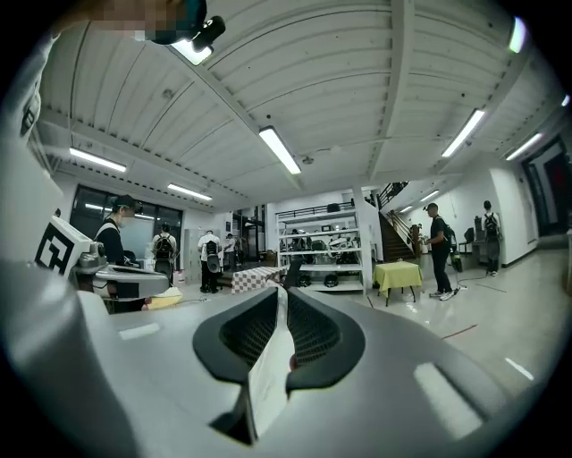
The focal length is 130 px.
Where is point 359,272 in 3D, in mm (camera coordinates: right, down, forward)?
(1943, 1268, 3117)

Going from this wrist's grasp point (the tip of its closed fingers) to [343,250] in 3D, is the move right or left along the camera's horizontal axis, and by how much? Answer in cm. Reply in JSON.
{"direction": "right", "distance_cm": 127.7}

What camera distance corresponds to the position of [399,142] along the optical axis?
76.52 inches

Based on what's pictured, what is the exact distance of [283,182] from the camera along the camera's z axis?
12.194 feet

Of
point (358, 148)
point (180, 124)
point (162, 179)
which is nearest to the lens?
point (180, 124)

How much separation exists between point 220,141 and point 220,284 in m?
3.864

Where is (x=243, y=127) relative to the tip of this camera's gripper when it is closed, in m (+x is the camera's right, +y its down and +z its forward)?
(-0.528, -1.304, 1.398)

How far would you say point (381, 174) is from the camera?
3.097 meters

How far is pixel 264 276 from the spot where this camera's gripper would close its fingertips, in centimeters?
194.2

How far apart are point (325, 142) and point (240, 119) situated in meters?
1.539

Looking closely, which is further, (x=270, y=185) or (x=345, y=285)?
(x=270, y=185)

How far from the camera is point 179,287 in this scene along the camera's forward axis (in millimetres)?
3174

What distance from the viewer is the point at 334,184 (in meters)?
3.611

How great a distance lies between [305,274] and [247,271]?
1.708m

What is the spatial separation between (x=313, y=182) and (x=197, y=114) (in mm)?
3165

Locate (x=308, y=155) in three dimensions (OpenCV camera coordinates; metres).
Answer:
(0.486, -1.372, 2.525)

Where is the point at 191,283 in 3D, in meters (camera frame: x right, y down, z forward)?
(-3.043, 1.959, 3.703)

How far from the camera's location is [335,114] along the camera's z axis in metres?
1.573

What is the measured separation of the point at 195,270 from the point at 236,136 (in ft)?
13.849

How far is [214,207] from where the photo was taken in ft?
17.207

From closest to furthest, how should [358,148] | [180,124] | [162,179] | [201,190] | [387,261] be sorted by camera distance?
[180,124]
[358,148]
[162,179]
[201,190]
[387,261]

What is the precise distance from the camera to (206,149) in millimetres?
2127

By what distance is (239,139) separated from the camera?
2.000m

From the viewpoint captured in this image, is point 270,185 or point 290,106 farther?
point 270,185

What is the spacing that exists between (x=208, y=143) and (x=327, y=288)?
12.489ft

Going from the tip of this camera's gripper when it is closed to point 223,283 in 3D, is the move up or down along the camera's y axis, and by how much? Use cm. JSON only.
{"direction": "down", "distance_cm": 179.5}

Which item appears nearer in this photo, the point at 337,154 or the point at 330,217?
the point at 337,154
